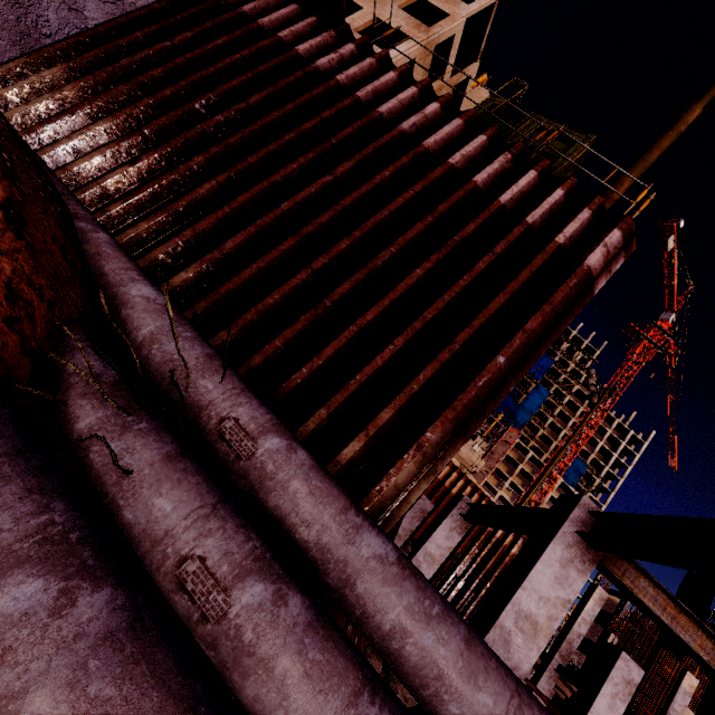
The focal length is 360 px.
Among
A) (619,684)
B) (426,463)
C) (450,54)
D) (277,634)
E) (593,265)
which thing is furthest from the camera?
(450,54)

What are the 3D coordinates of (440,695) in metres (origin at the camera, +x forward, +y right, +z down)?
(2.60, 0.60, 2.45)

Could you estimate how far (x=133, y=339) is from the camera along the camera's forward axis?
3.44 meters

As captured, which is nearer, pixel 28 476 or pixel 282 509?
pixel 28 476

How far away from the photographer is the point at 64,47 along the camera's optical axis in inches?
233

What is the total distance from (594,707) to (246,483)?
10.9 m

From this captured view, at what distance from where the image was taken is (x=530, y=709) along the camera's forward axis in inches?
104

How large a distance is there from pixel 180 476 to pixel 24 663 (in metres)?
1.28

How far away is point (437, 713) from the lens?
8.60 ft

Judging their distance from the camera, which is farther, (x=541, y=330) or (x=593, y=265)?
(x=593, y=265)

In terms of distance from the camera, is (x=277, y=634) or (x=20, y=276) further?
(x=20, y=276)

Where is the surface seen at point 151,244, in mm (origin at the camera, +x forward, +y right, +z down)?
(4797, -2766, -1522)

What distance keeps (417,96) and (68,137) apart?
5420 mm

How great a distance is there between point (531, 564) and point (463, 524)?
4.97 meters

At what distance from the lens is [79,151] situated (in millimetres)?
5250

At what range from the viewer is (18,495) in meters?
1.56

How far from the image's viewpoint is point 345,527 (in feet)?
9.66

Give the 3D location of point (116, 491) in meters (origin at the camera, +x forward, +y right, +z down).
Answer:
(2.40, -1.62, 0.90)

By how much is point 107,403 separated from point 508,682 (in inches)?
144

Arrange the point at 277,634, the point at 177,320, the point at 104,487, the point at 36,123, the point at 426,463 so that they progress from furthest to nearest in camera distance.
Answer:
1. the point at 36,123
2. the point at 426,463
3. the point at 177,320
4. the point at 104,487
5. the point at 277,634

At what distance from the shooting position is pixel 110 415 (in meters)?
2.58

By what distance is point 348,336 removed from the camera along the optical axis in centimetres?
432

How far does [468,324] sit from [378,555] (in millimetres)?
2852
